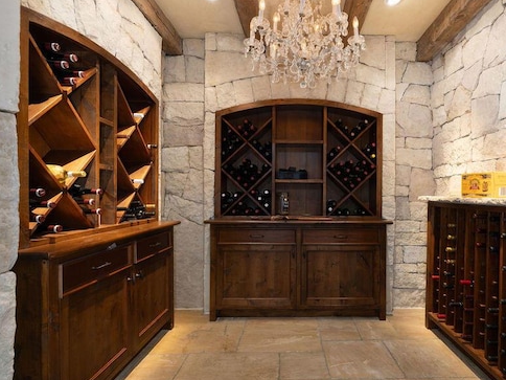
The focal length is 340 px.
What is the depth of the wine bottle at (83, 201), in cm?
210.0
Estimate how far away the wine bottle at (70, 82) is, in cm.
194.6
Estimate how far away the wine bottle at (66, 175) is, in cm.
187.1
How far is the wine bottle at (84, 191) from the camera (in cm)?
205.4
